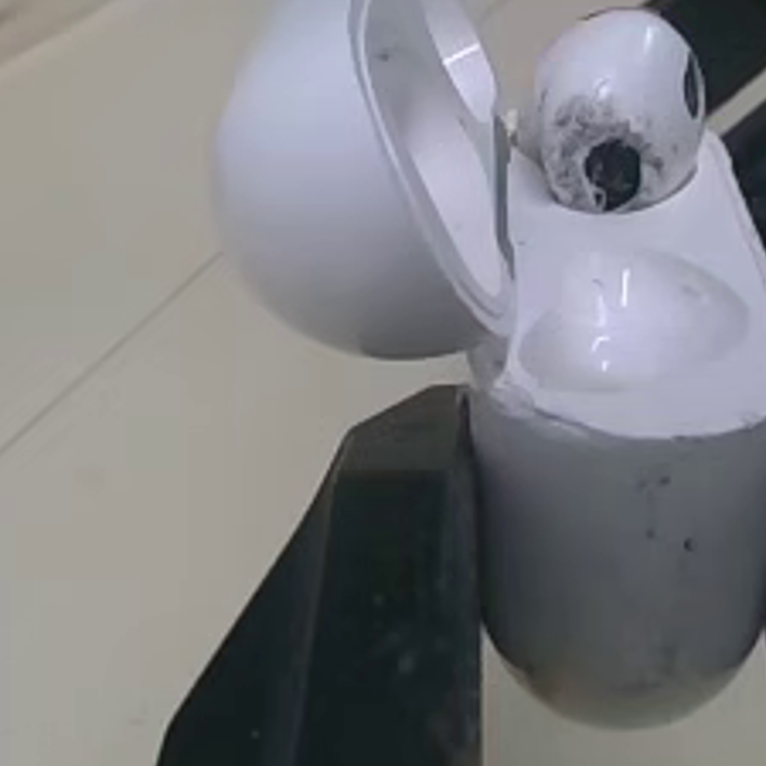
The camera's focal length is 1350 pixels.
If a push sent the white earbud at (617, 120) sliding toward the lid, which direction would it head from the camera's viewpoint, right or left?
Left

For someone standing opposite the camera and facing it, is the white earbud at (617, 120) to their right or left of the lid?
Left

